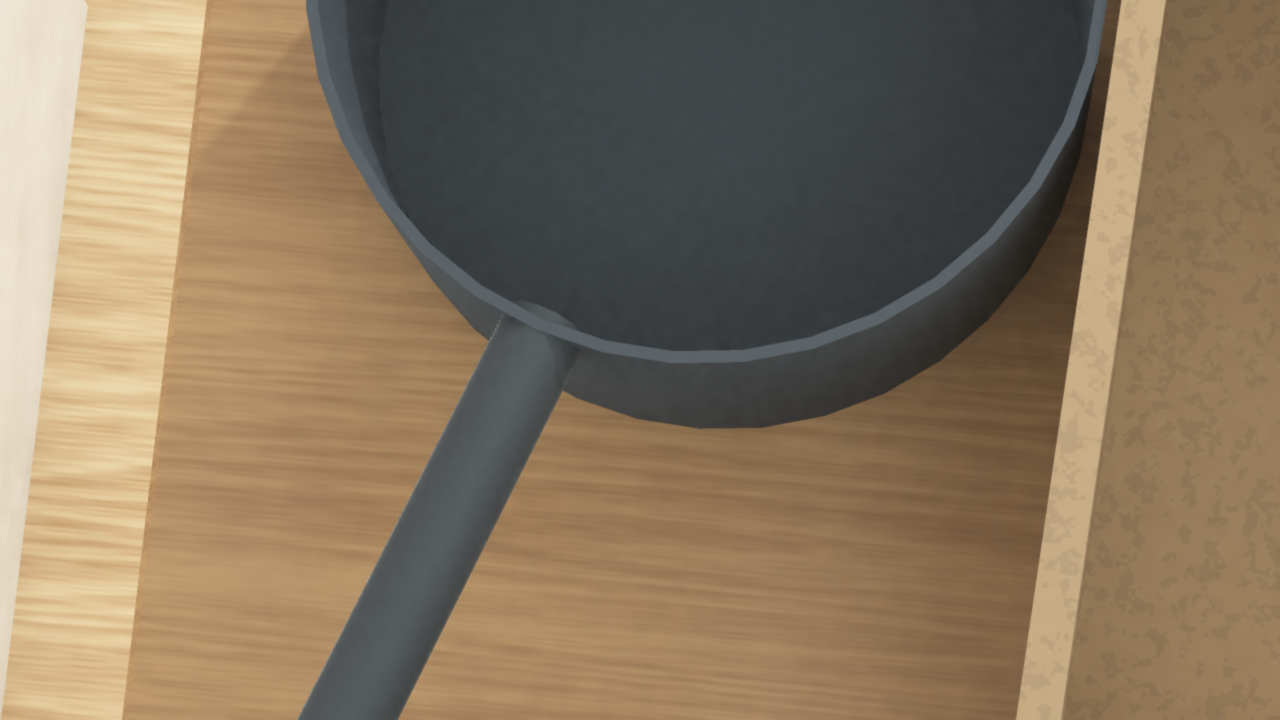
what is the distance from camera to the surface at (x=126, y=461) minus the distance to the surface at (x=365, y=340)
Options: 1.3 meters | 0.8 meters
0.8 meters

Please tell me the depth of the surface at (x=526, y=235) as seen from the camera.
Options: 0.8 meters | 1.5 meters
1.5 meters

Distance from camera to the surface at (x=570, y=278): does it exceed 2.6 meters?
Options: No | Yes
No

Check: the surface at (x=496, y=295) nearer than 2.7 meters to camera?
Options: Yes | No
Yes

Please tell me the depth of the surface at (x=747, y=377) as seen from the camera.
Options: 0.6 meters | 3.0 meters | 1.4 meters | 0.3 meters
1.4 meters

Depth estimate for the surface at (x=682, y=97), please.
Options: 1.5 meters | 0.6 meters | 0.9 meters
1.5 meters

